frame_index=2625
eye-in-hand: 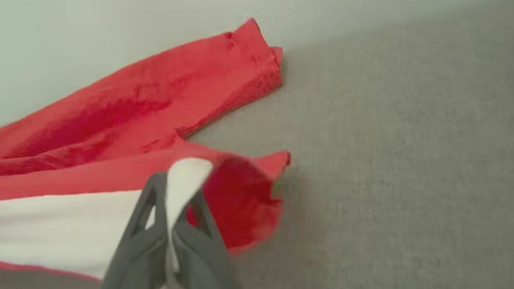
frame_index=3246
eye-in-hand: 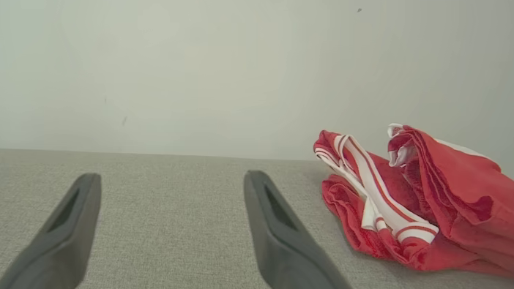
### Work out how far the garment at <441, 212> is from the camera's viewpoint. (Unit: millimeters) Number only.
336

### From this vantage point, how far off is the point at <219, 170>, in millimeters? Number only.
450

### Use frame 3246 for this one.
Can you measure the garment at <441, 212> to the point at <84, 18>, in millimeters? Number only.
560

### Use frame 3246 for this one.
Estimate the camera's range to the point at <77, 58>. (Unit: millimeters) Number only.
582

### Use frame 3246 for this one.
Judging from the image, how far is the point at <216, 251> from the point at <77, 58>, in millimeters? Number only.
461

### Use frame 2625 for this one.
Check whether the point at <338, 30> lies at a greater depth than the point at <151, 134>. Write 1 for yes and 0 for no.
1

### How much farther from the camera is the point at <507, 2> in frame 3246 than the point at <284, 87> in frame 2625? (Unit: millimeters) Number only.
318

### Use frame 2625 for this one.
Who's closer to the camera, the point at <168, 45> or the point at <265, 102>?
point at <265, 102>

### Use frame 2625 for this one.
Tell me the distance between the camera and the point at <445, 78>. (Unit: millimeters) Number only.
275

